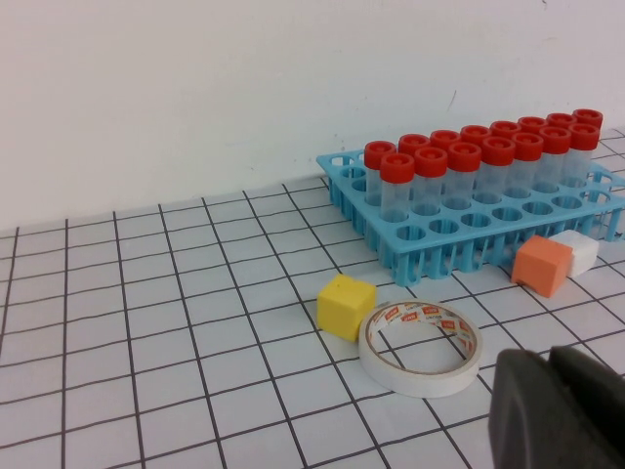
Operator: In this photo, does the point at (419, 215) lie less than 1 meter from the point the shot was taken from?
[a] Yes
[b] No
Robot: a
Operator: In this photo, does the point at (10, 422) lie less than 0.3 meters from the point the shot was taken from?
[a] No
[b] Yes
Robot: a
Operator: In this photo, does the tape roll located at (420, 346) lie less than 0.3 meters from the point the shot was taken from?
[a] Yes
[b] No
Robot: b
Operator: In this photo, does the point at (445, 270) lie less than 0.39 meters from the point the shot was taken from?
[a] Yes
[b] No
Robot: b
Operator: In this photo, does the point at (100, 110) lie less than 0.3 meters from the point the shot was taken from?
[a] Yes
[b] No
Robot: b
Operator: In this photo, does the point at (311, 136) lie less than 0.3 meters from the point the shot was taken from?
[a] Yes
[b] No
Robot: b
